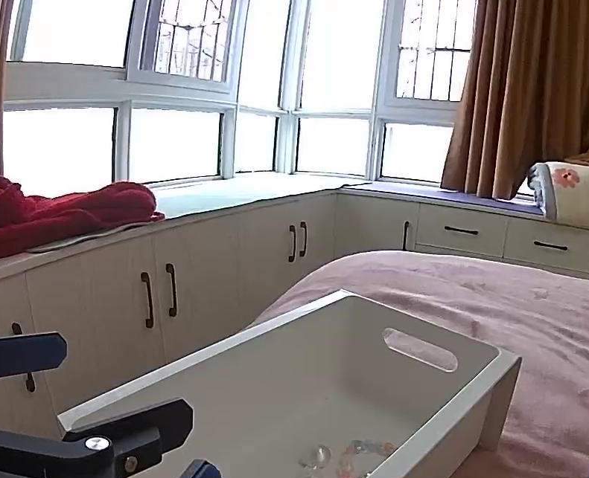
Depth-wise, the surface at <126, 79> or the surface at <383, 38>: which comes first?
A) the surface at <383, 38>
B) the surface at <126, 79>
B

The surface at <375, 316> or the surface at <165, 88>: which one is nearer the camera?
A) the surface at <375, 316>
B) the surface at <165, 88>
A

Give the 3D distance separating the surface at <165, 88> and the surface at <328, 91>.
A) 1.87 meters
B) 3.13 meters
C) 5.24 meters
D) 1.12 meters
D

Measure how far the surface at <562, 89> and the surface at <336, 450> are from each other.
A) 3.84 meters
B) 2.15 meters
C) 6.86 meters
B

